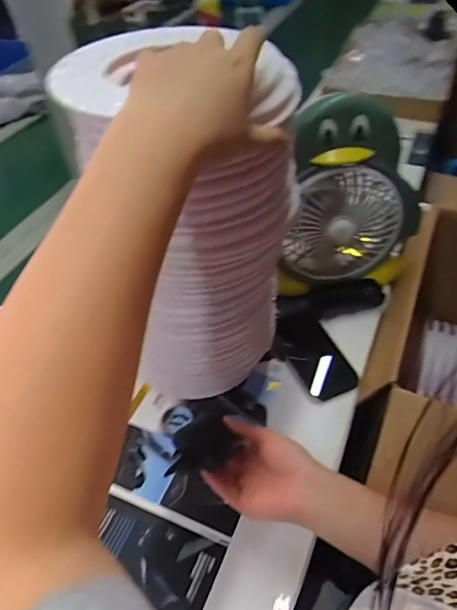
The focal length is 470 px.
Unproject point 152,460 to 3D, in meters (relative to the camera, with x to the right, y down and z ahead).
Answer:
(-0.095, 0.193, 0.583)

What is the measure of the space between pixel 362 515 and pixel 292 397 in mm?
215

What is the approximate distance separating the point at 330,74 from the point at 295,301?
2.454 feet

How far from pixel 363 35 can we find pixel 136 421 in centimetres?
127.5

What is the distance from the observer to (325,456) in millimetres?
610

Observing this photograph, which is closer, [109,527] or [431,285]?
[109,527]

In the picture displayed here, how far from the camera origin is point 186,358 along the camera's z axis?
0.536 meters

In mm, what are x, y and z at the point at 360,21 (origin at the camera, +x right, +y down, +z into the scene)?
(538, -1160, 1913)

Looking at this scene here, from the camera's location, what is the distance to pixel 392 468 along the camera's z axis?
52.2 cm

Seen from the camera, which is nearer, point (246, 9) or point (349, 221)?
point (349, 221)

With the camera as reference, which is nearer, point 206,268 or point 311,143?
point 206,268

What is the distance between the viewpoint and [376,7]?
170.3 cm

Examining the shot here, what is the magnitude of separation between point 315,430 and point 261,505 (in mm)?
193

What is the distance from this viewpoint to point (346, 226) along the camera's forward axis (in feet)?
2.197

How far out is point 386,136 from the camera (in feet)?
1.935

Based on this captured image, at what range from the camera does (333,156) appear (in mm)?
617

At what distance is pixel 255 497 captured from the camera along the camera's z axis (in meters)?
0.455

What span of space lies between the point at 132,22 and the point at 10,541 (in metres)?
2.001

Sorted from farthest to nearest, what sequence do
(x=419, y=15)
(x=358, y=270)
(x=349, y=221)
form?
(x=419, y=15) > (x=358, y=270) > (x=349, y=221)

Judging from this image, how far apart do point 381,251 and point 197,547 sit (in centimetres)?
48.4

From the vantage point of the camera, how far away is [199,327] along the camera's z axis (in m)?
0.509

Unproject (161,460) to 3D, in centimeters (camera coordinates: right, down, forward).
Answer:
(-8.3, 19.4, 58.2)

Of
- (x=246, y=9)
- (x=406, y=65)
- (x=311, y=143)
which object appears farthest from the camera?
(x=246, y=9)
